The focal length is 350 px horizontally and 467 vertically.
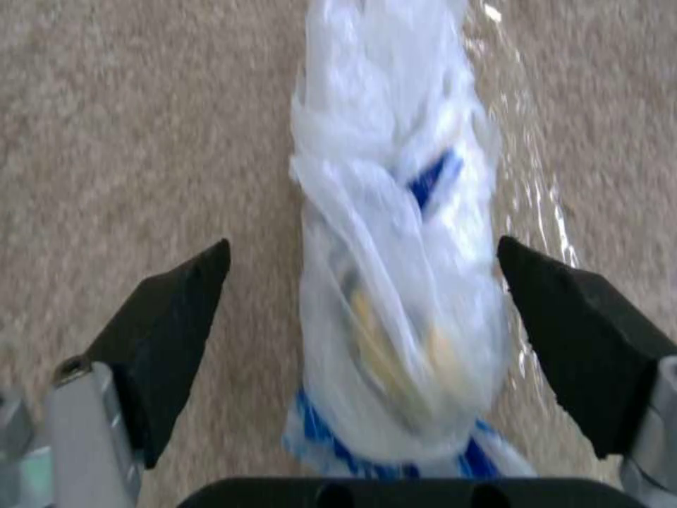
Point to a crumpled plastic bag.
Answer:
[395, 282]

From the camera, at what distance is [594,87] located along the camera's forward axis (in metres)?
0.142

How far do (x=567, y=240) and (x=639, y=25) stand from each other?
3.29 inches

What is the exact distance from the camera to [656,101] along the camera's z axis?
5.68 inches

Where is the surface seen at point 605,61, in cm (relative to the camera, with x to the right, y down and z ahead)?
(11.3, -6.1, 14.4)

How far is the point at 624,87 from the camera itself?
14.4 centimetres

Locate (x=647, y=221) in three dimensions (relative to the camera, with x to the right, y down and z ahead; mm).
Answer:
(123, -10, 137)

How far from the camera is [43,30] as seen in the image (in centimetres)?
12.0

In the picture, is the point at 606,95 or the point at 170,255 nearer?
the point at 170,255

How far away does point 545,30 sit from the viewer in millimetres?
143

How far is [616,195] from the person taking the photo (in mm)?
137

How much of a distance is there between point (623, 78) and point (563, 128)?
3.5cm

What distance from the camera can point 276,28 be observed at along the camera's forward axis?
12.8 cm

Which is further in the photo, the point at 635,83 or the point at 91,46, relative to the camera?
the point at 635,83

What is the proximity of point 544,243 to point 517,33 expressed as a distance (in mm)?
66

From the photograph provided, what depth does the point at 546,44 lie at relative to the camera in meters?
0.142
